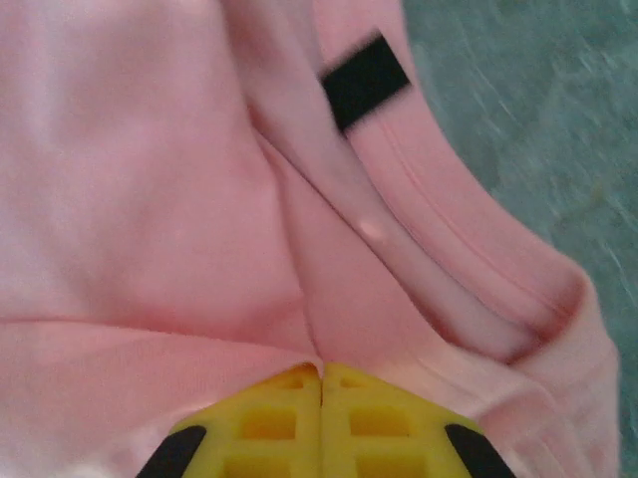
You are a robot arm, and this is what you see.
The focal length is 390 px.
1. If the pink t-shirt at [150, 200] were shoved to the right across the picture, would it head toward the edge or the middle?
the middle
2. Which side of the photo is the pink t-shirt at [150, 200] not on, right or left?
right
